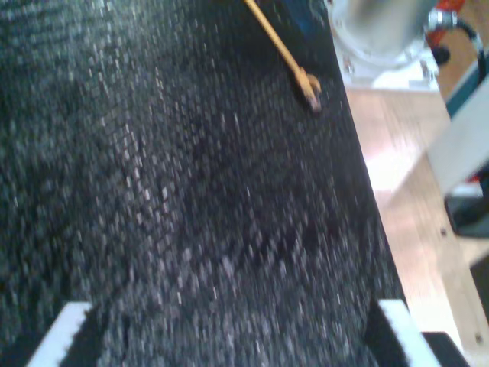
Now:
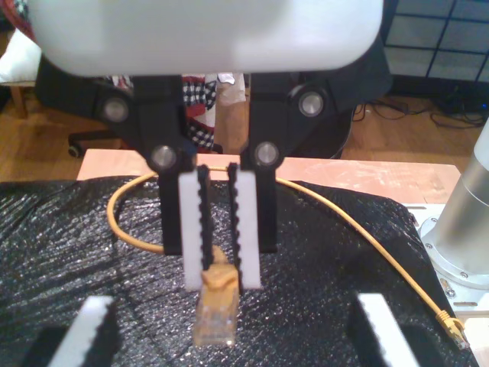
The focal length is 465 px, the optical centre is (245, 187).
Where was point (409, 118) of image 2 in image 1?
out of view
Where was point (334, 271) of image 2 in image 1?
[225, 28]
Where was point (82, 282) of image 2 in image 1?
out of view
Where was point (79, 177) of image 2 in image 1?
out of view
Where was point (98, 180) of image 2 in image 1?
out of view
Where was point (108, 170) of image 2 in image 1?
out of view
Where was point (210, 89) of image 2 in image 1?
out of view
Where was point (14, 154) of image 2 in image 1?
out of view
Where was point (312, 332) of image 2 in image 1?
[191, 81]
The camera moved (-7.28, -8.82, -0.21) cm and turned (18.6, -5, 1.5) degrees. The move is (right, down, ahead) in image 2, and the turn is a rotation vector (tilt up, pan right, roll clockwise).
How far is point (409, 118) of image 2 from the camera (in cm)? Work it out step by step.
Match in image 1: out of view, so can't triangulate
Depth: about 241.9 cm
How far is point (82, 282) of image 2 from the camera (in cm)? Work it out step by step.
Match in image 1: out of view, so can't triangulate
Depth: about 44.3 cm
